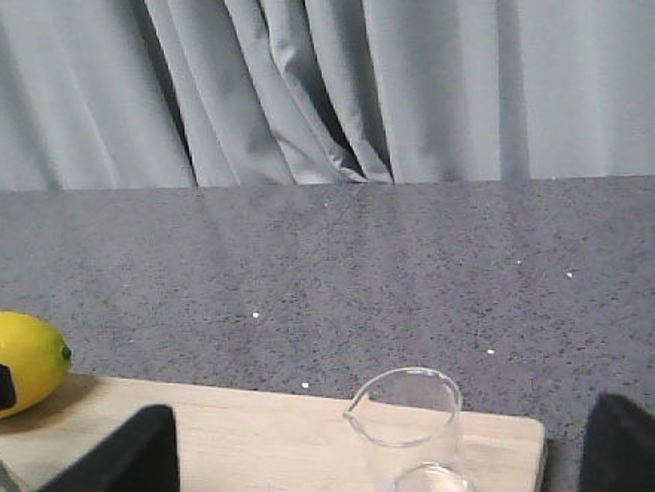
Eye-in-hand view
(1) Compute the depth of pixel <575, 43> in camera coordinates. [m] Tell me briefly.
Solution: Roughly 0.599 metres from the viewpoint.
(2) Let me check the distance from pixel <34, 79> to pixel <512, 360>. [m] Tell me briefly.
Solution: They're about 0.653 metres apart.
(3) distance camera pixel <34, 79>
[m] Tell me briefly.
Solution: Maybe 0.853 metres.
